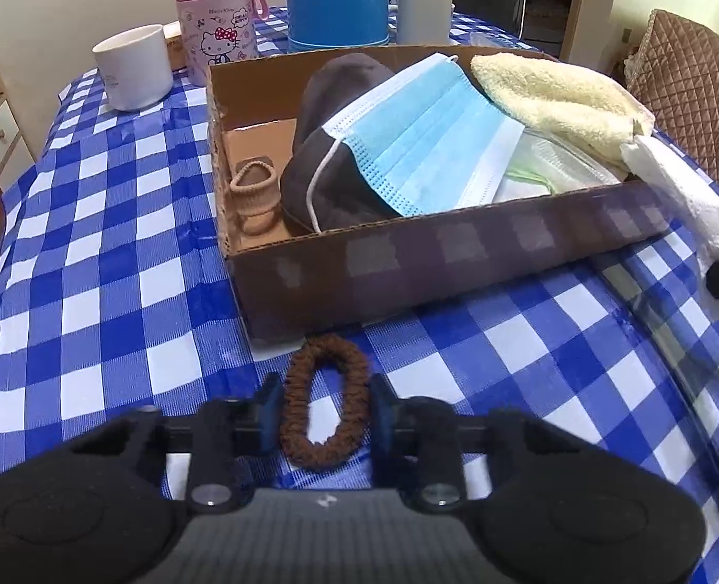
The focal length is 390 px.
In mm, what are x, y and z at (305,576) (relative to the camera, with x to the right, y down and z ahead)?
(-7, 39, 43)

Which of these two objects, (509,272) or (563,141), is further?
(563,141)

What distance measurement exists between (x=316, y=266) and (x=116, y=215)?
0.184 metres

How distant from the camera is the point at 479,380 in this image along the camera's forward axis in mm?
176

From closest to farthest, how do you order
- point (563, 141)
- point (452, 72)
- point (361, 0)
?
point (563, 141) → point (452, 72) → point (361, 0)

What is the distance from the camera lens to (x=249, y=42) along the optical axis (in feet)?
1.173

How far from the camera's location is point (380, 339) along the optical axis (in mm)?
188

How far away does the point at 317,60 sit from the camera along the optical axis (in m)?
0.272

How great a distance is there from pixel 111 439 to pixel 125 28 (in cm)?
115.9

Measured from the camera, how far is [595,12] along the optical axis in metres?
1.331

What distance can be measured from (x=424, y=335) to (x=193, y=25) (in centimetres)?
38.3

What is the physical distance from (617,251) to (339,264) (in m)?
0.215

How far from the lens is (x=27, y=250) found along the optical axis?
21.2 cm

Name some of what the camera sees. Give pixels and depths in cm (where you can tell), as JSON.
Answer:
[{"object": "cardboard box", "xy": [442, 269], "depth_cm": 17.4}, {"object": "pink Hello Kitty cup", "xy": [216, 24], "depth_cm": 31.6}, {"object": "tan hair tie", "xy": [256, 197]}, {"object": "white mug", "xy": [133, 68], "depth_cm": 29.9}, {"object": "yellow towel", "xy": [562, 102], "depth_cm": 25.1}, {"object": "folded white paper towel", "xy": [688, 201]}]

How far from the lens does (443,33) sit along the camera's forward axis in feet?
1.315

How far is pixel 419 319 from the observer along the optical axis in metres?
0.196

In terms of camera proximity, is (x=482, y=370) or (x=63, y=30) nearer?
(x=482, y=370)

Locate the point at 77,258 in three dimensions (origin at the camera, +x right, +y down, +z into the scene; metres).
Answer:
(-0.186, -0.022, 0.209)
